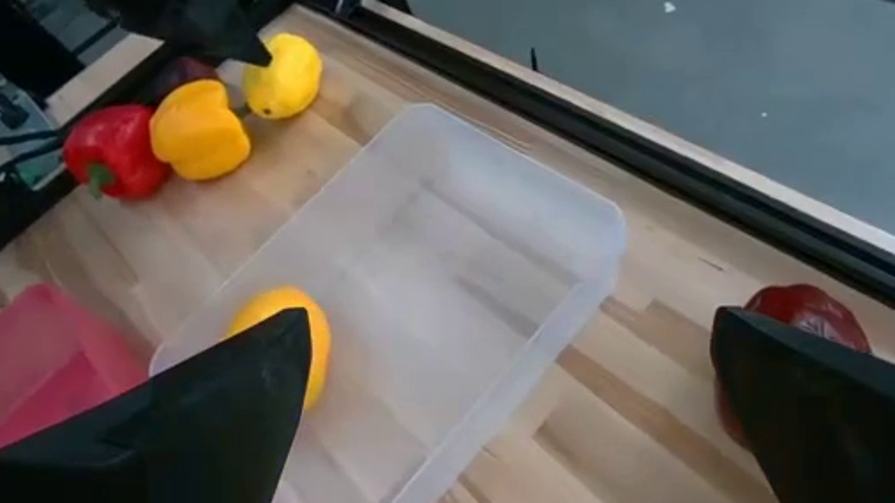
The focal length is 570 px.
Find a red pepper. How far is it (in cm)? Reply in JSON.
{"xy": [112, 161], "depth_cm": 49.5}
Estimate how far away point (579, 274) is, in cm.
37.9
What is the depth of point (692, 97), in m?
1.488
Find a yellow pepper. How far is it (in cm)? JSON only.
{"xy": [198, 136], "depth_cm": 48.0}
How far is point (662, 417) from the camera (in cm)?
32.1
